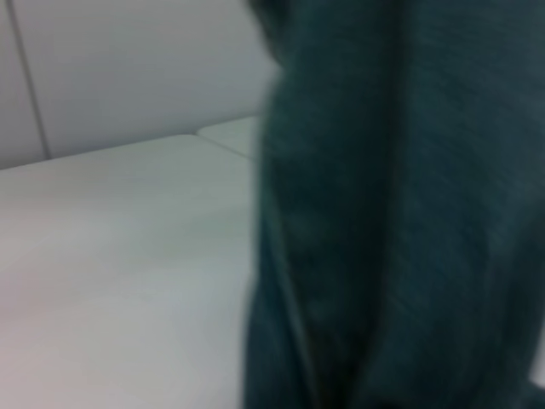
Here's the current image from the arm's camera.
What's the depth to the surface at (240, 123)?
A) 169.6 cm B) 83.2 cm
B)
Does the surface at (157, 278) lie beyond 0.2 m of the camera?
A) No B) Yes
B)
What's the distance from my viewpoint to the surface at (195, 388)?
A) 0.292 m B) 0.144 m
A)
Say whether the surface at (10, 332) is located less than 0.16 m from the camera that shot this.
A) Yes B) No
B)
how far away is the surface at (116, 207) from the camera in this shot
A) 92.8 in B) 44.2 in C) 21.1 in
C)
